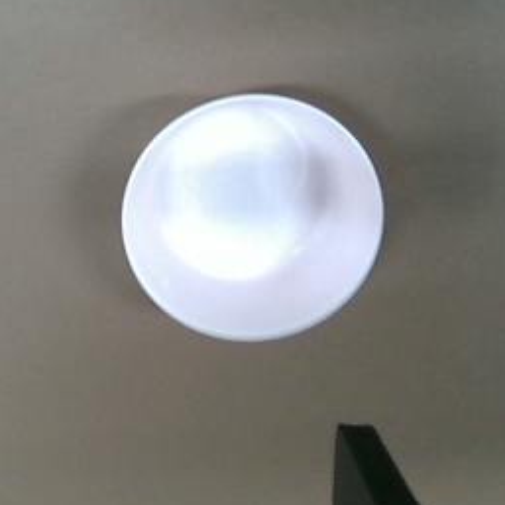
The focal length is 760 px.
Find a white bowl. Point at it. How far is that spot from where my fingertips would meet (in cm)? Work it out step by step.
Where the fingertips would meet: pixel (111, 467), depth: about 16.4 cm
White bowl: pixel (252, 201), depth: about 38.6 cm
Forward = object depth - fingertip depth = 38.6 - 16.4 = 22.2 cm
Right of the fingertips: about 5.7 cm
Down from the fingertips: about -5.1 cm
Total distance = sqrt(forward^2 + right^2 + down^2) = sqrt(22.2^2 + 5.7^2 + (-5.1)^2) = 23.5 cm
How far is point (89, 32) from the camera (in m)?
0.369
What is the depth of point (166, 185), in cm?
38.1
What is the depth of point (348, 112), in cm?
37.8
